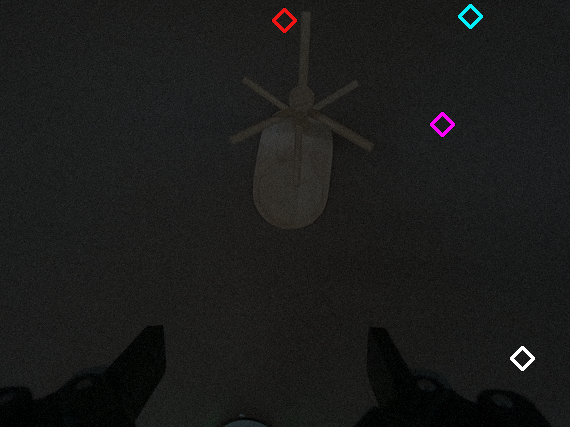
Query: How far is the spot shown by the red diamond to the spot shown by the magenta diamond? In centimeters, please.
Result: 33.3 centimetres
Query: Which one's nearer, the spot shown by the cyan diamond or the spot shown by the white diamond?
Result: the spot shown by the cyan diamond
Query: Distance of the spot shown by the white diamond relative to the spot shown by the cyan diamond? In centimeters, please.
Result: 65.5 centimetres
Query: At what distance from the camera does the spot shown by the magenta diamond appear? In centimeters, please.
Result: 61.6 centimetres
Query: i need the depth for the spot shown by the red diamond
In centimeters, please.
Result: 59.2 centimetres
